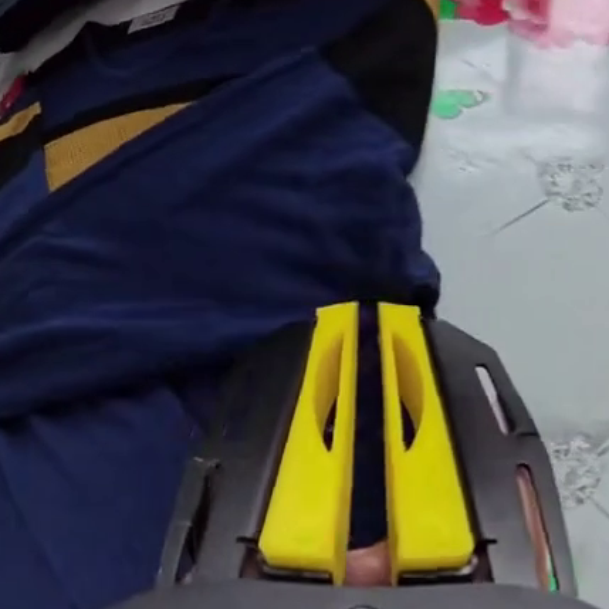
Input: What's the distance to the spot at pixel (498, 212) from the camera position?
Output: Estimated at 6.4 inches.
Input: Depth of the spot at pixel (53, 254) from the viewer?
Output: I'd say 9.4 inches.
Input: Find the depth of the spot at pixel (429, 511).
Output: The depth is 2.4 inches.
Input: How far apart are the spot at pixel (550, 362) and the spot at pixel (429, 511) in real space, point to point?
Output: ~4.4 inches
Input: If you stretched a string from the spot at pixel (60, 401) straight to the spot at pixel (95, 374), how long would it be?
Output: Estimated: 1.4 inches.
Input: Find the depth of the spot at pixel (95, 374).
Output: Roughly 7.6 inches.
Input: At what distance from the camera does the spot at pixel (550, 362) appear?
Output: Depth: 5.5 inches.
